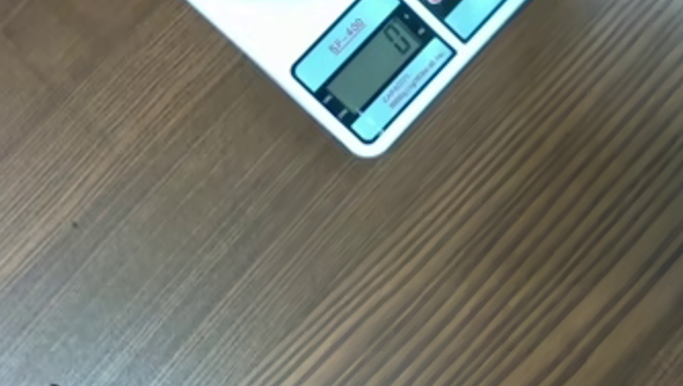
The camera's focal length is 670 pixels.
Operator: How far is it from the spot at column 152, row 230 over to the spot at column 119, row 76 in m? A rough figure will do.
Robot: Close to 0.08 metres.
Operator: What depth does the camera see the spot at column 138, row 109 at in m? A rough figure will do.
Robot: That's 0.36 metres.
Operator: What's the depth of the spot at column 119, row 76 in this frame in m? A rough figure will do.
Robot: It's roughly 0.36 metres from the lens.
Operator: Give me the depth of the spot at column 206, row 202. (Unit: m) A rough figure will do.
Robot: 0.35 metres or so.
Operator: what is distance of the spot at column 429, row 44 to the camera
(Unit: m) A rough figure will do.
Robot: Looks like 0.34 metres.
